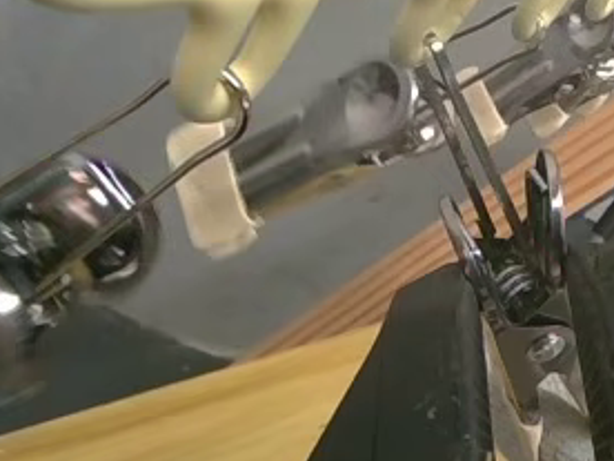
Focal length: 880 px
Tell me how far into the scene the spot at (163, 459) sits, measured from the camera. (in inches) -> 14 inches.
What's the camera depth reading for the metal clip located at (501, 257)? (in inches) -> 4 inches.
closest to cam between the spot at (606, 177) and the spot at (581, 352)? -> The spot at (581, 352).
